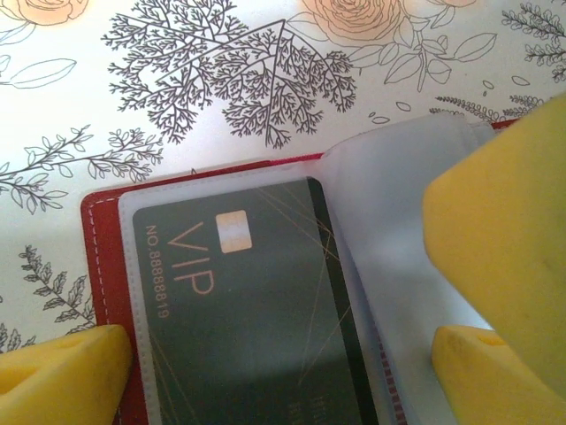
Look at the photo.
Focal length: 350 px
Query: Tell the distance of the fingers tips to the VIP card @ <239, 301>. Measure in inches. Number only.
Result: 0.7
